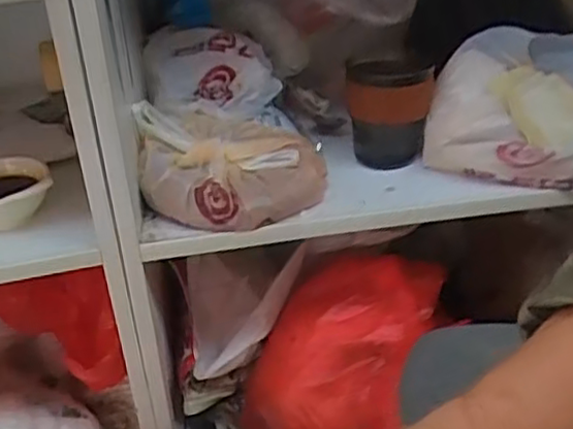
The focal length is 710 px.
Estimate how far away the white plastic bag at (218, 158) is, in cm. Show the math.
Edge pixels: (138, 160), (325, 189)
True size ≈ 19.3 cm
Apparent size = √((325 - 138)² + (189 - 160)²) = 189 px
Distance from the camera = focal length × true size / apparent size = 710 × 19.3 / 189 = 72.5 cm
